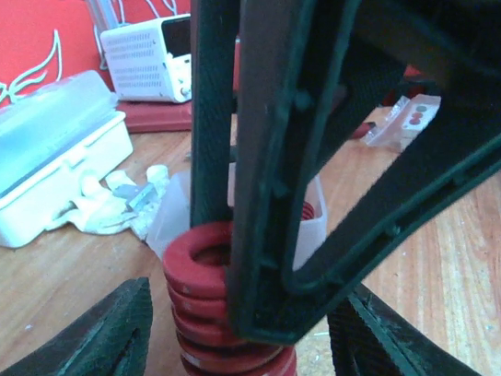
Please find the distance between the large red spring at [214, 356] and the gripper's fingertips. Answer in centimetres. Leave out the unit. 2.2
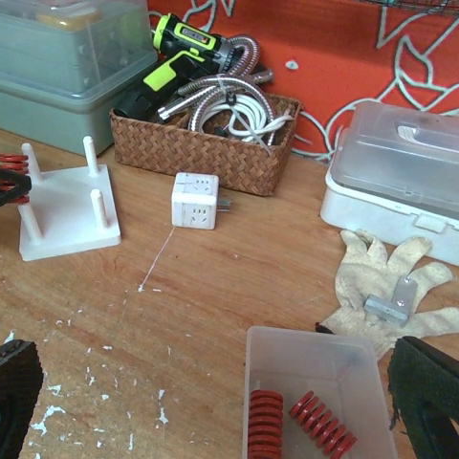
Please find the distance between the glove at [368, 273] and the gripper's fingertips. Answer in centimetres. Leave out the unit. 41.2
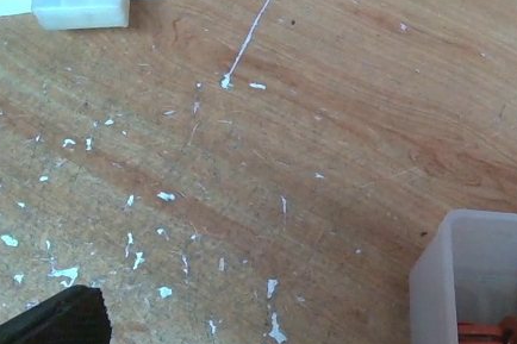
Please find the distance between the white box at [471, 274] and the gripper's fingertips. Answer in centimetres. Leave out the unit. 17.1
